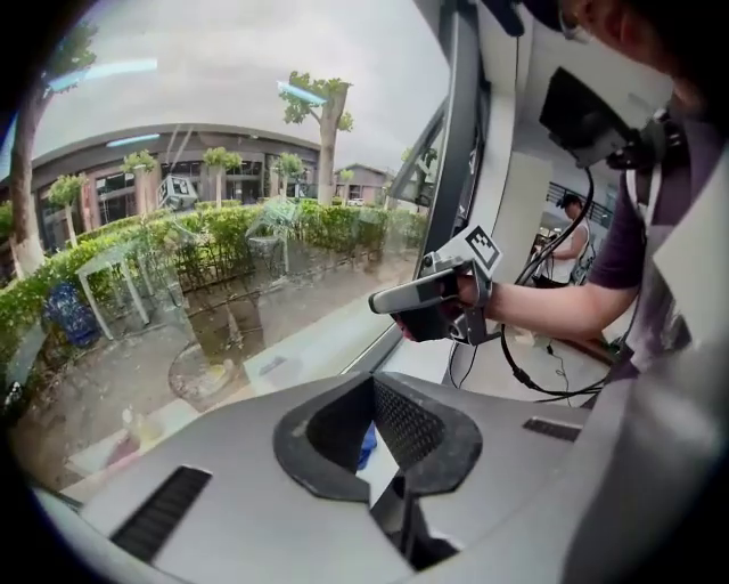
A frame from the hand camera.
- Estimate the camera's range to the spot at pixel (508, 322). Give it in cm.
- 21.8 cm.
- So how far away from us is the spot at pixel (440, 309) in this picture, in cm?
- 22.1 cm.
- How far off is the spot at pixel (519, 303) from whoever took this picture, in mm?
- 202 mm.
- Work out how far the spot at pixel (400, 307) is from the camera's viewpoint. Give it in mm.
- 182 mm.
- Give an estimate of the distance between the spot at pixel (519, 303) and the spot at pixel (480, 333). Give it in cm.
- 8.5 cm.
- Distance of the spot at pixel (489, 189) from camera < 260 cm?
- Yes.
